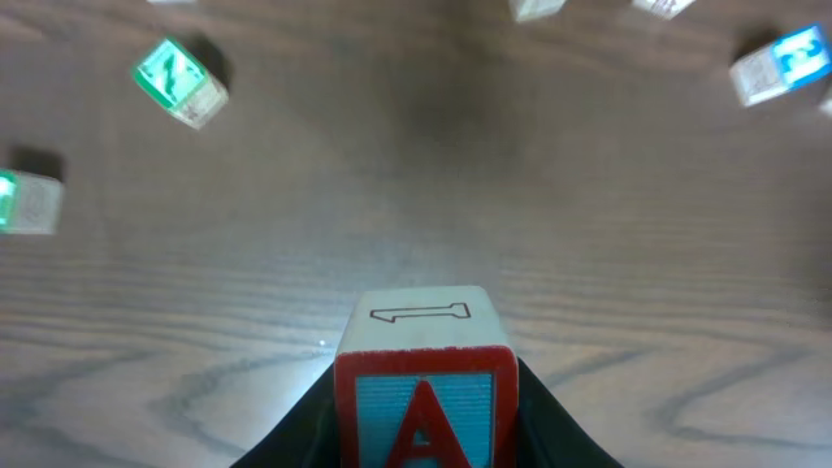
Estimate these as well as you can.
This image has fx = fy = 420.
<question>what is distance of the block seen at (425, 359) to the camera
[m] Roughly is fine.</question>
<answer>0.07 meters</answer>
<question>Depth of the cube seen at (172, 76) from the viewer? [m] Roughly is fine.</question>
<answer>0.22 meters</answer>
<question>What's the grasp width for the cube seen at (172, 76)? [m] Roughly is fine.</question>
<answer>0.03 meters</answer>
